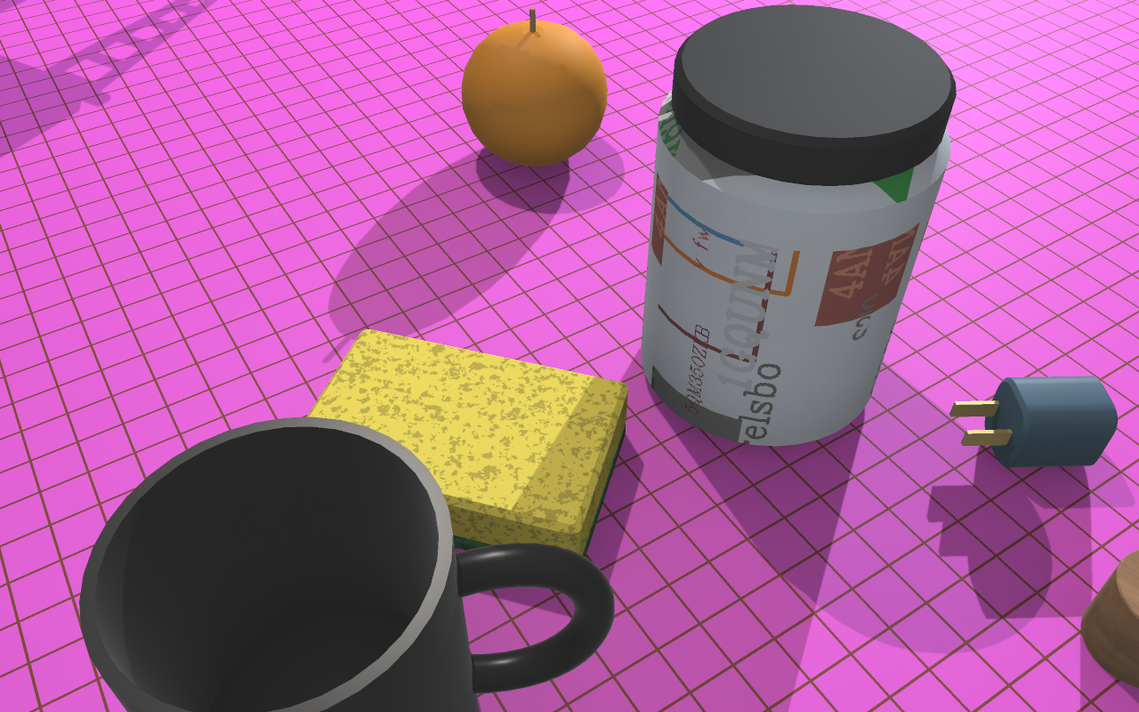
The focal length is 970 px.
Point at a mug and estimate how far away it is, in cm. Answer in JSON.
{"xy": [311, 583], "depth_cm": 27.7}
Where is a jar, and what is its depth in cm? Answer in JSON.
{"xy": [788, 216], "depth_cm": 26.1}
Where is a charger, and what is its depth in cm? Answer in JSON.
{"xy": [1044, 421], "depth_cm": 31.0}
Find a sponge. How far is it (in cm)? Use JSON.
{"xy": [489, 434], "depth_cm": 30.6}
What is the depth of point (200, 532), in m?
0.24
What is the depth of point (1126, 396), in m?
0.35
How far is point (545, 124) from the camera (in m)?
0.42
